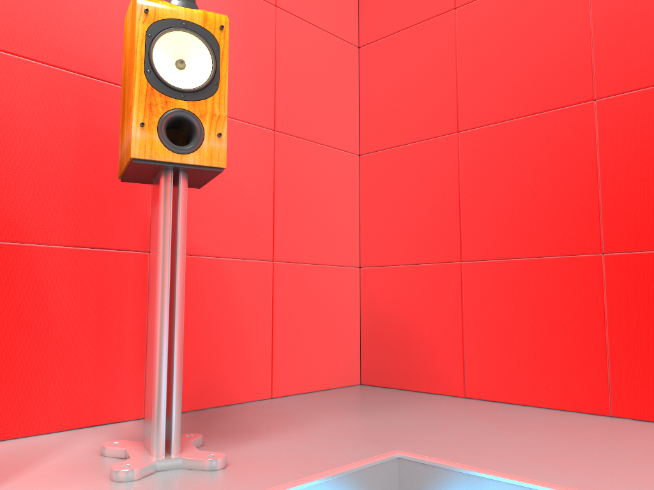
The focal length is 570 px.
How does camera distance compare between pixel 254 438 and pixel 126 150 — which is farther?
pixel 254 438

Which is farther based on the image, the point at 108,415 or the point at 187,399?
the point at 187,399

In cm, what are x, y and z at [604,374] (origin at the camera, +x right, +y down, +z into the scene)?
(86, 40, 175)

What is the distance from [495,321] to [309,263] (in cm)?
73

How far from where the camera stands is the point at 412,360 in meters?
2.24

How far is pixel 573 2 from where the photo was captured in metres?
1.90

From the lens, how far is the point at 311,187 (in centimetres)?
228

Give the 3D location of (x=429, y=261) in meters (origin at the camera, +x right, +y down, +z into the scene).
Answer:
(0.40, 0.07, 2.22)

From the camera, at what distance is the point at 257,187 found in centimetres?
208

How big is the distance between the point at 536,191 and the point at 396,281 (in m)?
0.66

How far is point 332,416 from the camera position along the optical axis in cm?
173

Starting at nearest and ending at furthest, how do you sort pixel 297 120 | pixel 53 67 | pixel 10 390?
1. pixel 10 390
2. pixel 53 67
3. pixel 297 120

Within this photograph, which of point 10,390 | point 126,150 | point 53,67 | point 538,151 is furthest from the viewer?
point 538,151

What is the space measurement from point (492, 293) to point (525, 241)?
0.72 ft

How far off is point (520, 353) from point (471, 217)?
1.69ft

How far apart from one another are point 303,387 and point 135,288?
795mm

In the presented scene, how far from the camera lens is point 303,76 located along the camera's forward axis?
90.3 inches

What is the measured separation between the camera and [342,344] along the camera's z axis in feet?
7.71

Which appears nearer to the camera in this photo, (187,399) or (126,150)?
(126,150)

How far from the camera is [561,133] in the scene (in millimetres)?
1897

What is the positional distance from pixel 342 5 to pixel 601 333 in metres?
1.72

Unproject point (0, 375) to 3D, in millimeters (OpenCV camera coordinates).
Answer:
(-821, 329, 1427)

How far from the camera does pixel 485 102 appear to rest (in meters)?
2.11
